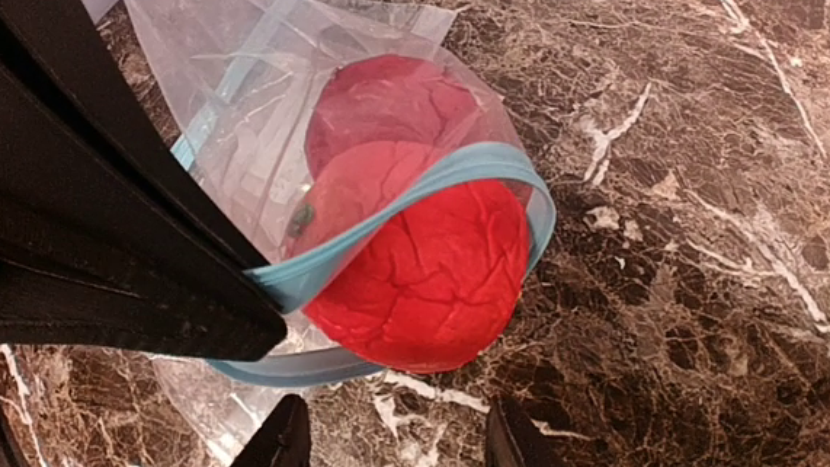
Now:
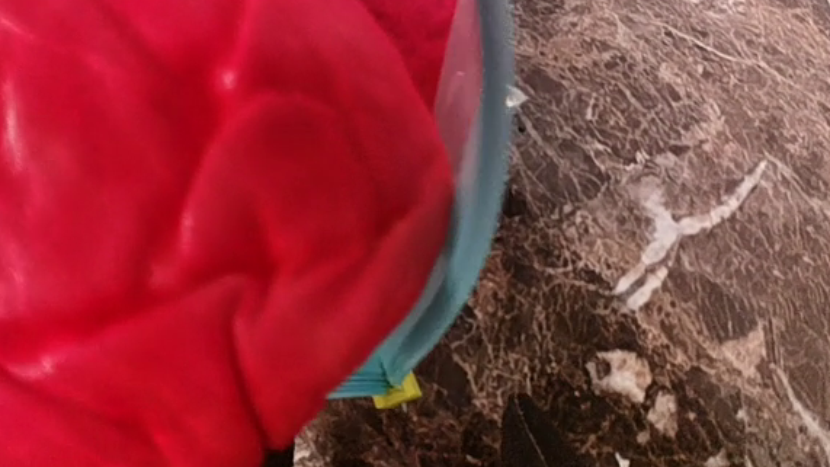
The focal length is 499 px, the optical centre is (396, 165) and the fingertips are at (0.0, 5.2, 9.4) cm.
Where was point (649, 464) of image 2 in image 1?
[634, 257]
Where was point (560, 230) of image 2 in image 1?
[545, 159]
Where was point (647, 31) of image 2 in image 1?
[559, 28]
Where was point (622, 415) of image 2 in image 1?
[610, 237]
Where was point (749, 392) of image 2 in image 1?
[676, 206]
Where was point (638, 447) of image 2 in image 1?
[625, 250]
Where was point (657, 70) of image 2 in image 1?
[571, 52]
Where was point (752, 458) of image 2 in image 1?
[691, 239]
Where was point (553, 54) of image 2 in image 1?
[509, 64]
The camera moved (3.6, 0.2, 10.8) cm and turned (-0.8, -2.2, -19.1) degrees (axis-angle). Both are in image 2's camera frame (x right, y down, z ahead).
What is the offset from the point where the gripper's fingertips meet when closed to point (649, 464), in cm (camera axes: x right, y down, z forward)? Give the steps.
Same point in image 1: (634, 257)
Lens distortion: too large to triangulate
Depth: about 9.2 cm
Right of the camera: about 5.9 cm
Down from the camera: about 7.0 cm
Offset = (right, down, depth) - fingertips = (5.9, 7.0, 9.2) - (0.0, 5.2, 9.4) = (5.9, 1.8, -0.2) cm
Between the fingers? no
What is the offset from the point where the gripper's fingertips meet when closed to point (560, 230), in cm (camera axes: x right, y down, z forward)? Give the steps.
Same point in image 1: (545, 159)
Lens distortion: small
Without the rotation = (545, 159) rotated by (0.8, 2.2, 19.1) degrees = (561, 205)
Parallax in y = 205 - 230 = -25 px
Pixels from centre = 205 - 165 = 40 px
Depth = (focal length * move down - pixels from centre * move ahead) / parallax = (499 * 0.2 - 40 * 10.8) / (-25) = (99.8 - 432) / (-25) = -332.2 / (-25) = 13.3 cm
Right of the camera: about 4.6 cm
Down from the camera: about 1.8 cm
Offset = (right, down, depth) - fingertips = (4.6, 1.8, 13.3) - (0.0, 5.2, 9.4) = (4.6, -3.4, 3.9) cm
Between the fingers? no
